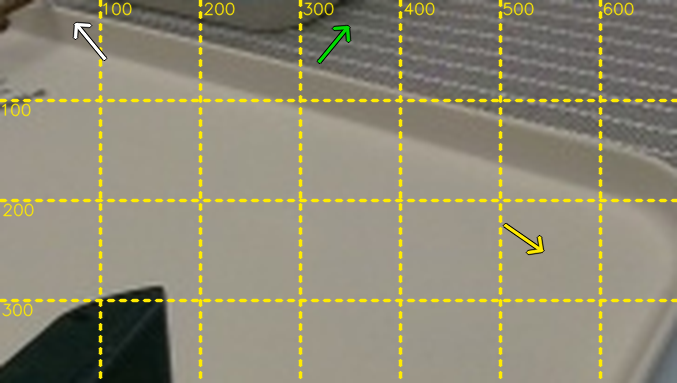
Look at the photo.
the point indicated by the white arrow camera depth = 35.1 cm
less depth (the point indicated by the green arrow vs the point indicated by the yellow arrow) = the point indicated by the yellow arrow
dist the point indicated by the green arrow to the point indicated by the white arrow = 11.1 cm
